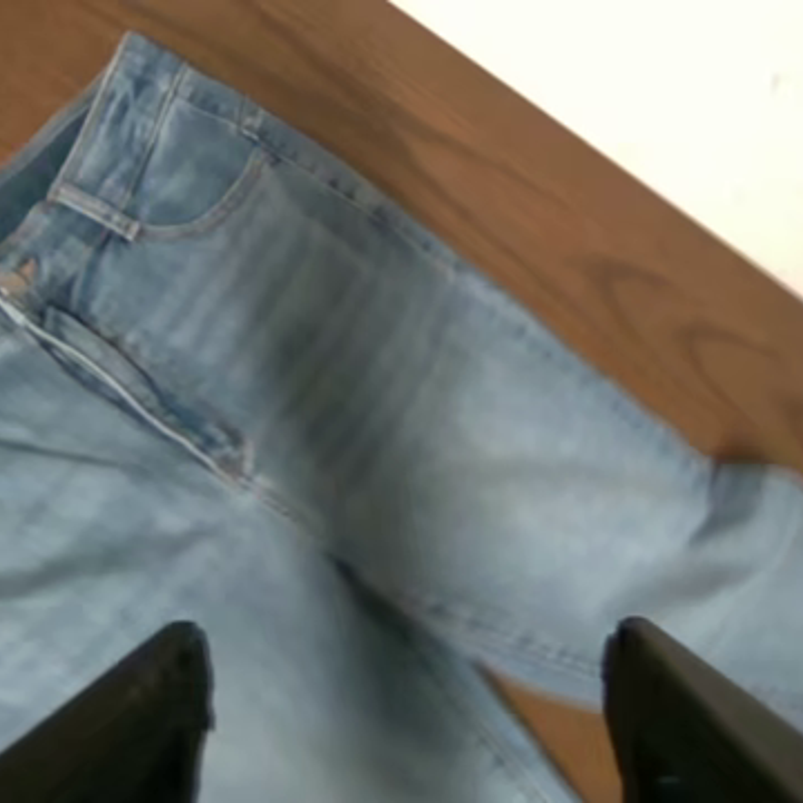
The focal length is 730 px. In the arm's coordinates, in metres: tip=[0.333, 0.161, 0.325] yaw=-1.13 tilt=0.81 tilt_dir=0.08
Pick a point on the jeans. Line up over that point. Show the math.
Jeans: at (172, 400)
Spot straight below the gripper: (194, 623)
Offset right in the picture ≈ -0.023 m
Offset up in the picture ≈ 0.125 m
Picture right, in the arm's axes = (cos(yaw), sin(yaw)) = (cos(-1.13), sin(-1.13)) = (0.427, -0.904)
Picture up, in the arm's axes = (-sin(yaw), cos(yaw)) = (0.904, 0.427)
Move = offset right × picture right + offset up × picture up = -0.023 × (0.427, -0.904) + 0.125 × (0.904, 0.427) = (0.103, 0.074) m
Target = tip + move = (0.333, 0.161) + (0.103, 0.074) = (0.436, 0.235) m
Length of the move = √(0.103² + 0.074²) = 0.127 m
Lined up before moving (within 0.02 m)? 0.127 ≥ 0.02, so no
